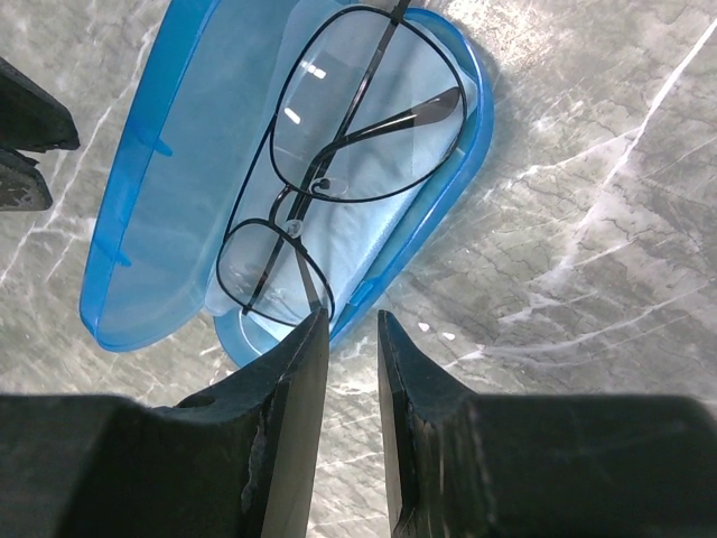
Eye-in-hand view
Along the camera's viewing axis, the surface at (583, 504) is 0.03 metres out.
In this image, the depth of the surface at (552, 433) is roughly 0.03 metres.
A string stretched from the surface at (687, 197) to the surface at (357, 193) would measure 0.10 metres.
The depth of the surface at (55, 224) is 0.28 metres.
